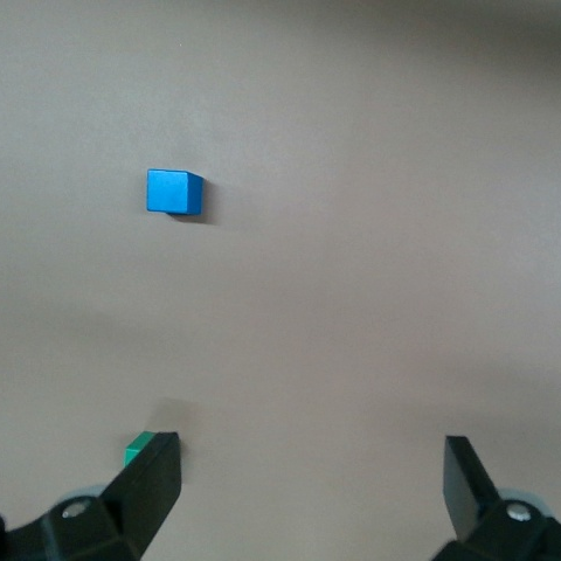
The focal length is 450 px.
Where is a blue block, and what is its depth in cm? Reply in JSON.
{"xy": [173, 189], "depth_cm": 52.6}
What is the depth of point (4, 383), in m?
0.61
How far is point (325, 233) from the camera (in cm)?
57.8
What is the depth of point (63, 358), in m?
0.61
